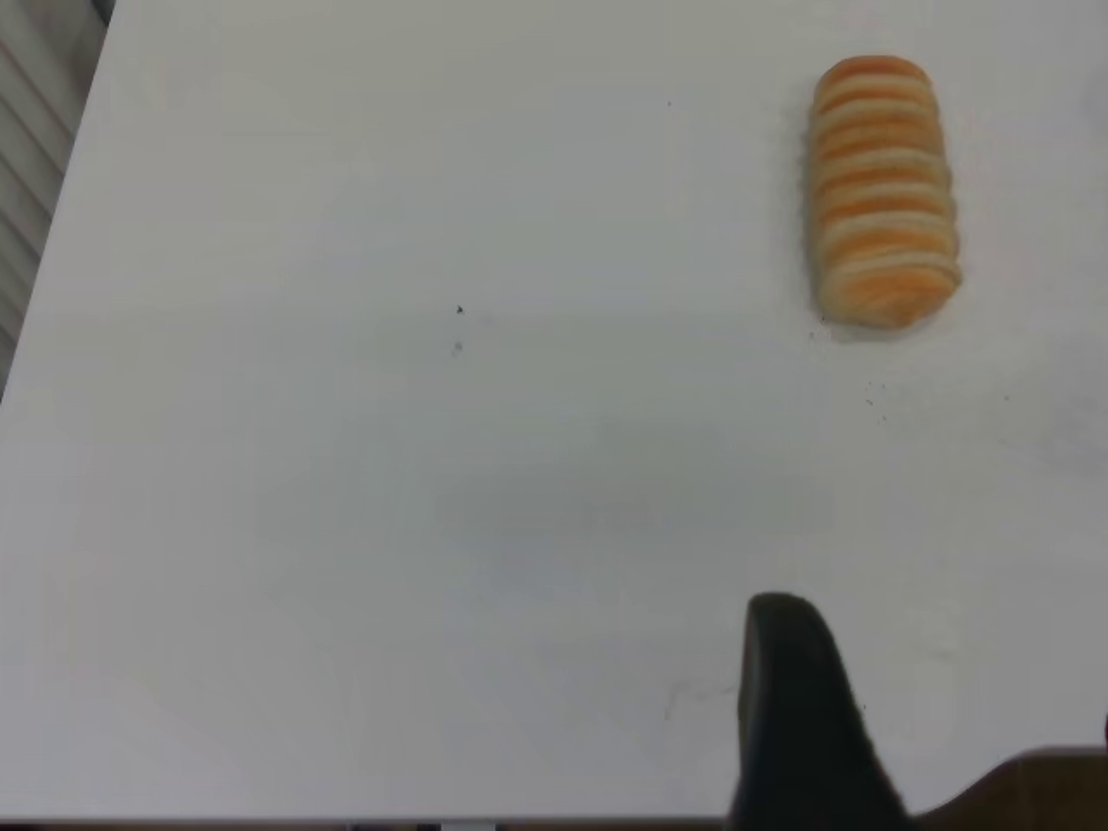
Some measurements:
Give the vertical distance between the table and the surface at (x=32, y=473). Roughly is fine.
0.00 m
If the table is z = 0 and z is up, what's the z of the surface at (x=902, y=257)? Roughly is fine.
0.04 m
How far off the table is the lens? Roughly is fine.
0.43 m
